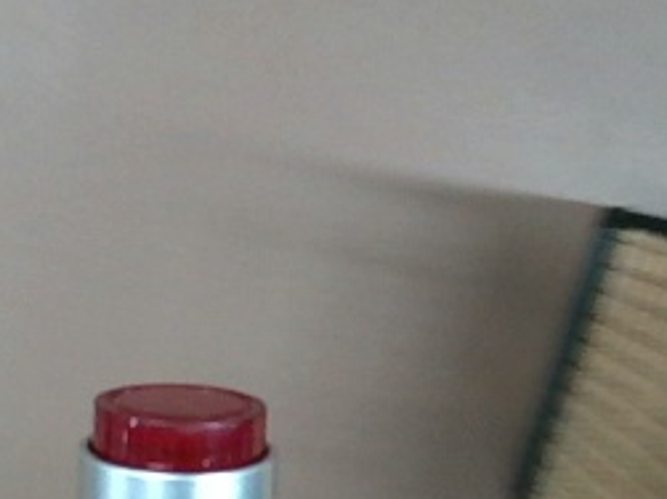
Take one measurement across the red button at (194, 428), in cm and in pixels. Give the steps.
True size ≈ 2.3 cm
Edge pixels: (94, 428), (264, 428)
Size in the image = 264 - 94 = 170 px
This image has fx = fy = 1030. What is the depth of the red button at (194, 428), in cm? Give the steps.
Distance from the camera = focal length * true size / size in the image = 1030 * 2.3 / 170 = 13.9 cm
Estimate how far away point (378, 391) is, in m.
0.512
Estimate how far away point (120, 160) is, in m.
0.483
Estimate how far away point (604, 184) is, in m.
0.503
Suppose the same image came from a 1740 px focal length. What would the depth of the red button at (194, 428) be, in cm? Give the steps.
Distance from the camera = focal length * true size / size in the image = 1740 * 2.3 / 170 = 23.5 cm
